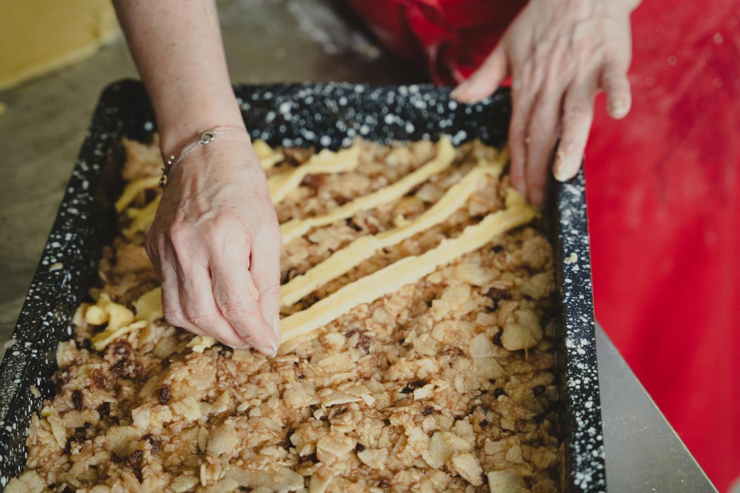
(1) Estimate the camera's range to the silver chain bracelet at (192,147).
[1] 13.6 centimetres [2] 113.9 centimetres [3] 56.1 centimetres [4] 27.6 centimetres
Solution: 3
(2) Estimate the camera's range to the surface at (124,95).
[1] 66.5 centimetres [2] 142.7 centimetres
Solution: 1
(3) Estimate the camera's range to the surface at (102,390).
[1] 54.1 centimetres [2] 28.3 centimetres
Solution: 1
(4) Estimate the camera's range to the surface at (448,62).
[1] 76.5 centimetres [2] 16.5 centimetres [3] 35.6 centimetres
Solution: 1
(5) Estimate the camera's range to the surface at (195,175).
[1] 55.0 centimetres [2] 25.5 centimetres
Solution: 1
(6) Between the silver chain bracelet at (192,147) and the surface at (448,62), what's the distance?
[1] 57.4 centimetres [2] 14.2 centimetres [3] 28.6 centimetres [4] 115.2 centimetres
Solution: 3
